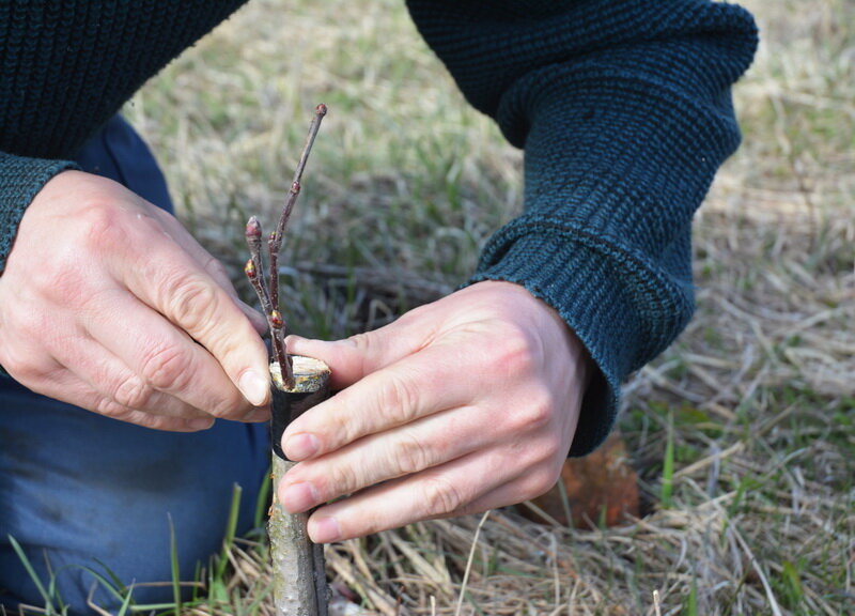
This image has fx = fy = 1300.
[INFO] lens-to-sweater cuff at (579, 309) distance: 0.560 m
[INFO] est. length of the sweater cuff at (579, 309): 0.093 m
